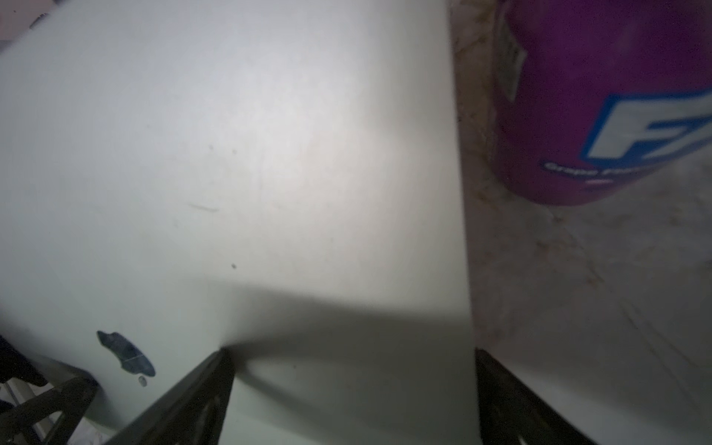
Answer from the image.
Input: Which is at less depth: point column 615, row 428 or point column 266, row 236?
Output: point column 266, row 236
Input: Give me the range from the camera to point column 498, row 216. I need it in m. Leave out the unit.
Output: 0.142
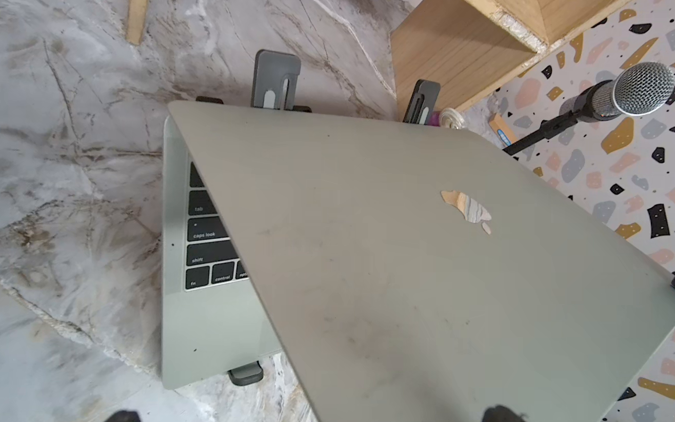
Input: Which is at less depth: point column 51, row 337 or point column 469, row 377?
Output: point column 469, row 377
Input: Give me the range from the camera to point column 134, row 281. I need it in m. Leave out the unit.
Output: 0.284
